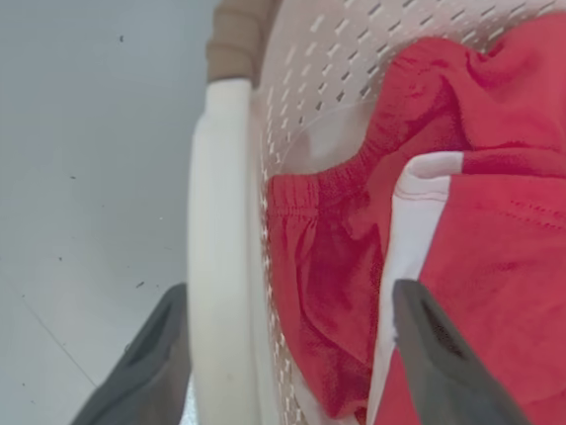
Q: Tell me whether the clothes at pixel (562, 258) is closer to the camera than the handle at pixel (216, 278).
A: No
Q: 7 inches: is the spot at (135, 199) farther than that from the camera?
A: Yes
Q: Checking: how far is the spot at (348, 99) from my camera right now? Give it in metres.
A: About 0.210 metres
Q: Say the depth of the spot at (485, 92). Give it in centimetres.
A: About 16.6 centimetres
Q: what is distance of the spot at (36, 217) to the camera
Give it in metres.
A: About 0.235 metres
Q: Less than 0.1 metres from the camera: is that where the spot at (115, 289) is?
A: No
